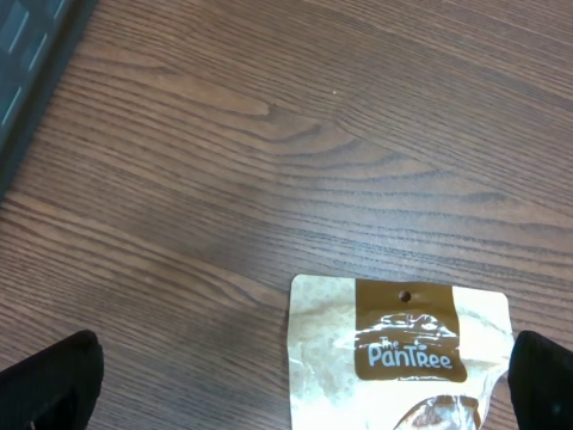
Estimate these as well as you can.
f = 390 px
Work out how far the spot at pixel x=160, y=290 is from the camera's viewpoint.
roughly 26.7 centimetres

Let me know the depth of the spot at pixel x=353, y=184.
roughly 27.9 centimetres

Guess how far the spot at pixel x=215, y=298 is from the lens.
roughly 26.7 centimetres

Farther one, the spot at pixel x=94, y=315 or the spot at pixel x=34, y=378?
the spot at pixel x=94, y=315

How far from the camera would you say the spot at pixel x=535, y=134 is?
roughly 28.8 centimetres

The spot at pixel x=424, y=278 is how far from the camera?
roughly 27.2 centimetres

